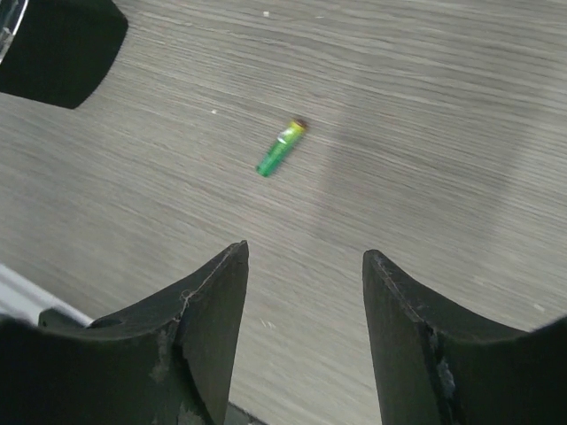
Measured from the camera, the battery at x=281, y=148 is 24.6 centimetres away.
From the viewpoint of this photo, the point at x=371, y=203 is 23.5 centimetres away.
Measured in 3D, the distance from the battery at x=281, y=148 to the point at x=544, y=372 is 21.7 centimetres.
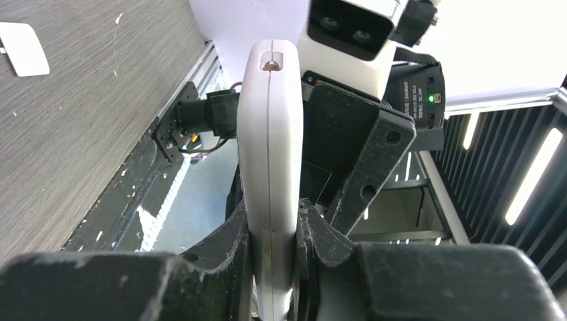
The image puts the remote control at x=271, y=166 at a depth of 7.4 centimetres.
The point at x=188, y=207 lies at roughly 58.0 centimetres from the camera.
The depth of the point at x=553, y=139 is 239.9 centimetres.
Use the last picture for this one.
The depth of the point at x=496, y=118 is 318.5 centimetres.
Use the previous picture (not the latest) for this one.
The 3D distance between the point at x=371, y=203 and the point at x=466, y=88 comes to 8.3 centimetres.
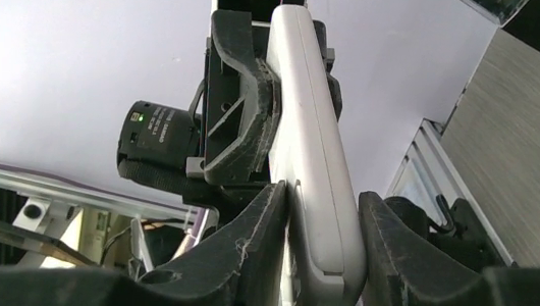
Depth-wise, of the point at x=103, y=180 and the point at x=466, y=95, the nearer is the point at x=466, y=95.
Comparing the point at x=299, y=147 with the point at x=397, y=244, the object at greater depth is the point at x=299, y=147.
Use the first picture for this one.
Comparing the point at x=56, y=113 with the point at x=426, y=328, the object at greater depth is the point at x=56, y=113.
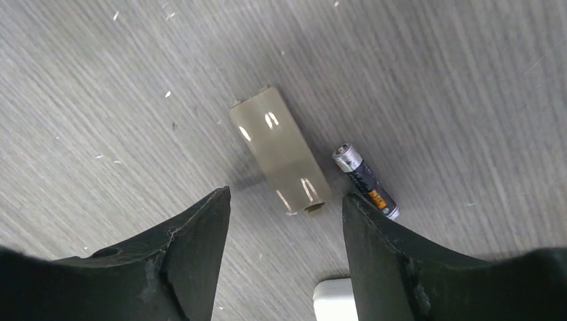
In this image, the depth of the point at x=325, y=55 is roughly 12.0 centimetres.
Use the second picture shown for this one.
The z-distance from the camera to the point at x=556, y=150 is 238.4 centimetres.
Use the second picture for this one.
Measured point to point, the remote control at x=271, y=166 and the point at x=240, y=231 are 3.0 centimetres apart.
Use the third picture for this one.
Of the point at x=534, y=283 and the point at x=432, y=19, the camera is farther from the point at x=432, y=19.
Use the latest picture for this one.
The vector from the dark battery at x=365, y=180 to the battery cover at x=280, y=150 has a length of 4.0 centimetres.
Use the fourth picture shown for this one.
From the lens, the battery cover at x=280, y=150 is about 14.0 centimetres away.
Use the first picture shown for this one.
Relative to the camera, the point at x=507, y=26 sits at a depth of 18.9 centimetres.
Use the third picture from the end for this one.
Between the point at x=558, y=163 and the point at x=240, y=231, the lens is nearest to the point at x=240, y=231.
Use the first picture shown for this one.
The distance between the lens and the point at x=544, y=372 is 3.9 centimetres.
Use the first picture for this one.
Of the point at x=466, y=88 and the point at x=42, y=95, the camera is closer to the point at x=466, y=88.
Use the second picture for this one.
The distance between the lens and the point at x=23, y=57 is 28.5 centimetres.
